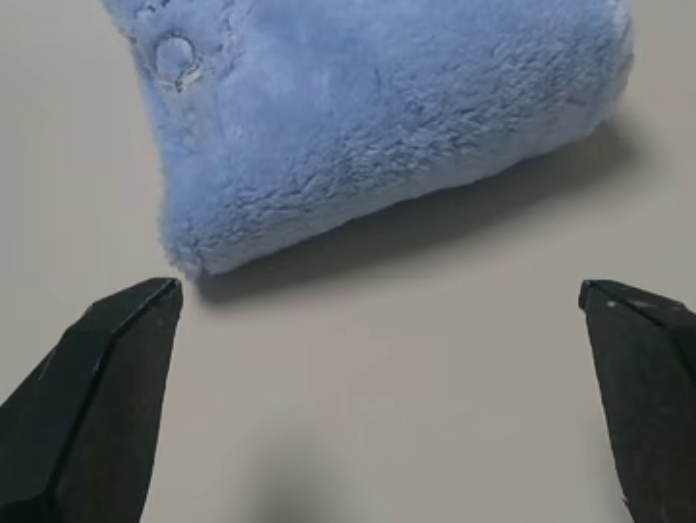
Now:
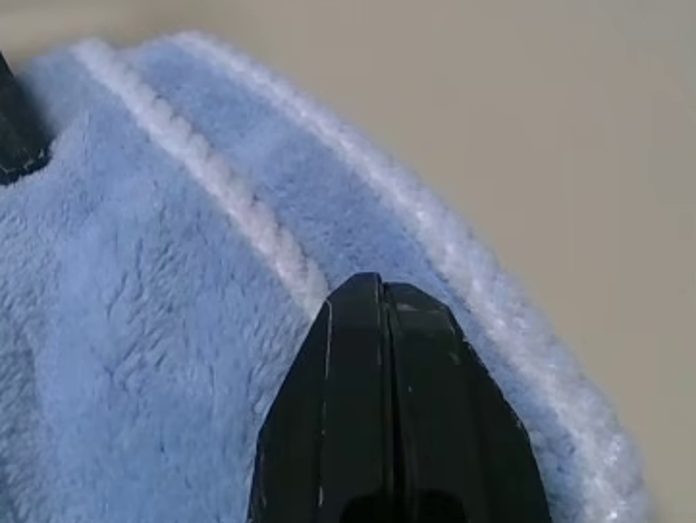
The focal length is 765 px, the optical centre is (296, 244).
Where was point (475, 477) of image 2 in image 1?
on the gripper
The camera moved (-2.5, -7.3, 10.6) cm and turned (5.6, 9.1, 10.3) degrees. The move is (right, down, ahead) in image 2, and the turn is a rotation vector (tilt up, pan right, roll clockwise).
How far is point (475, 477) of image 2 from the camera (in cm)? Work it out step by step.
In image 1: it moves with the camera, so can't triangulate
Depth ≈ 7.9 cm
